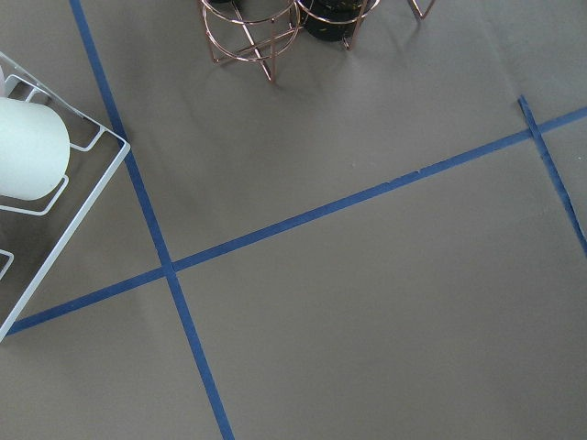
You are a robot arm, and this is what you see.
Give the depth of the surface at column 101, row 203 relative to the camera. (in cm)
41.8
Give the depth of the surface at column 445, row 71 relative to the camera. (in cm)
45.1
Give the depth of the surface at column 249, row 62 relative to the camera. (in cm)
44.1
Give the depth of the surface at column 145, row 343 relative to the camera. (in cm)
40.6
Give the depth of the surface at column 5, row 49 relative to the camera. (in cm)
42.9
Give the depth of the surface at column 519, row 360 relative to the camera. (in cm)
42.2
